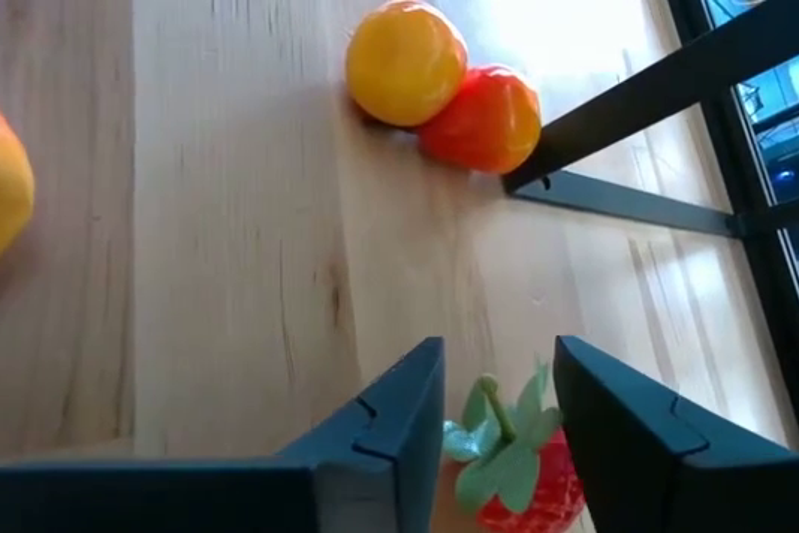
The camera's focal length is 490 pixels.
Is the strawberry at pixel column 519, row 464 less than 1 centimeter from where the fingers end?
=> No.
